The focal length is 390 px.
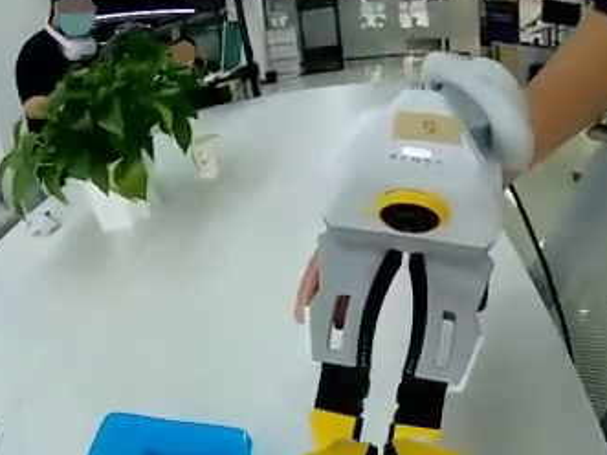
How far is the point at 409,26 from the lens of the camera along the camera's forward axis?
5435 mm

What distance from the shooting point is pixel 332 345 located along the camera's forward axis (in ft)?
0.56

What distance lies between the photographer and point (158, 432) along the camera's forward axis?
22.8 cm

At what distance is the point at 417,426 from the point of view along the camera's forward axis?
14.7 cm

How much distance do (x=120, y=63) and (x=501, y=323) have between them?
0.67m

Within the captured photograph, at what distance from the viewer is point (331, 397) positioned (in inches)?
6.36

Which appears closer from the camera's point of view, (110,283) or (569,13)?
(110,283)

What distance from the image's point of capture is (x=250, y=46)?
1.71 m

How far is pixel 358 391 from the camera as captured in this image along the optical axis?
0.528ft

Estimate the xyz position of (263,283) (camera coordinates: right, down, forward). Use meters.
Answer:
(-0.046, 0.062, 0.433)

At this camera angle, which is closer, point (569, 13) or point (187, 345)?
point (187, 345)

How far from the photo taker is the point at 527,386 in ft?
0.79

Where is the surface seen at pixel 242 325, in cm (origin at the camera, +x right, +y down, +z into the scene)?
(-6.2, 9.6, 37.6)

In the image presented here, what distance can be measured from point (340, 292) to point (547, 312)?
0.806ft

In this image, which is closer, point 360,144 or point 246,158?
point 360,144

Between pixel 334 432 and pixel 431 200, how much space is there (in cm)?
10.8

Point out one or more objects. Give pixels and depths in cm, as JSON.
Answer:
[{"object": "potted plant", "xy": [96, 129], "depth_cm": 52.6}]

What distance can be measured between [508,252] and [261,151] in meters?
0.64
